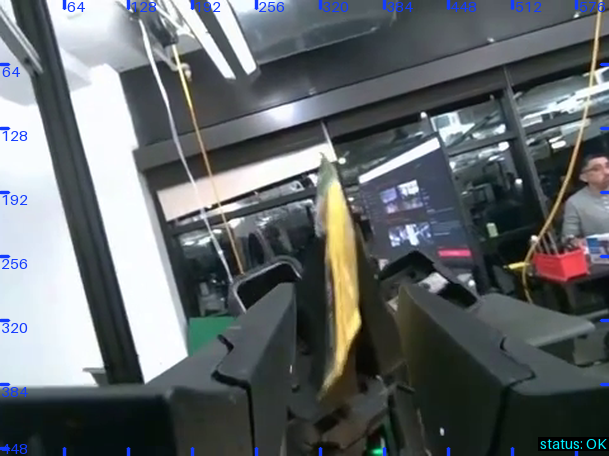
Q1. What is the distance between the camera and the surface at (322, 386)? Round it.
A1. About 0.2 meters

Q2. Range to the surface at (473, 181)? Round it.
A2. About 3.7 meters

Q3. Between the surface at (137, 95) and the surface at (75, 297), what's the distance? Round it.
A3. About 2.0 meters

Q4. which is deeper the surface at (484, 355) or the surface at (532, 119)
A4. The surface at (532, 119)

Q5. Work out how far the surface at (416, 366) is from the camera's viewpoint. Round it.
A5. About 0.1 meters

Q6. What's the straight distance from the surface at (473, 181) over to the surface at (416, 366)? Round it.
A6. About 4.0 meters

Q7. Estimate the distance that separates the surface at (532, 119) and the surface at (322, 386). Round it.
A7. About 4.2 meters

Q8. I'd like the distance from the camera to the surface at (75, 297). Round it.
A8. About 3.2 meters

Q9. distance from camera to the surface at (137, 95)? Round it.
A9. About 4.0 meters

